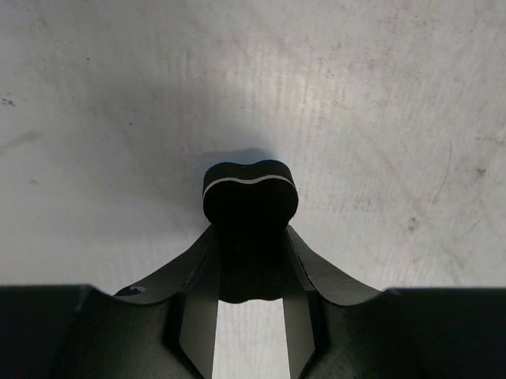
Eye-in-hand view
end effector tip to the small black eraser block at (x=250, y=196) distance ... 27 millimeters
